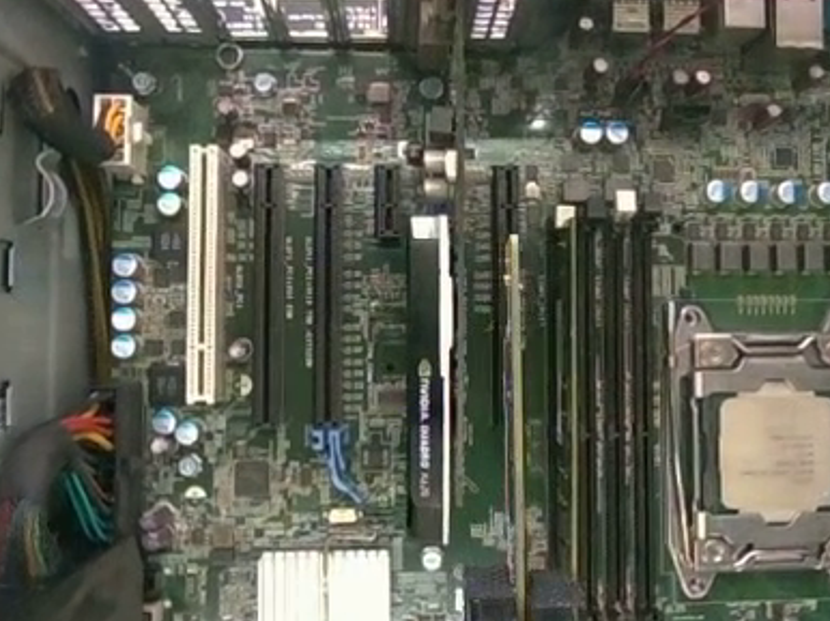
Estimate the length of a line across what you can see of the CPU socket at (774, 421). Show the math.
True size ≈ 8.3 cm
Edge pixels: (774, 334), (774, 570)
Size in the image = 570 - 334 = 236 px
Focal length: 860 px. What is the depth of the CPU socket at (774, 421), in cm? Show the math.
Depth = focal length · true size / size in the image = 860 · 8.3 / 236 = 30.2 cm
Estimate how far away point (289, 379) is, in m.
0.293
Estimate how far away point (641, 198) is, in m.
0.287
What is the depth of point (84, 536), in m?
0.254
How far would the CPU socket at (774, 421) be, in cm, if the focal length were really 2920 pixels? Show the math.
Depth = focal length · true size / size in the image = 2920 · 8.3 / 236 = 102.7 cm
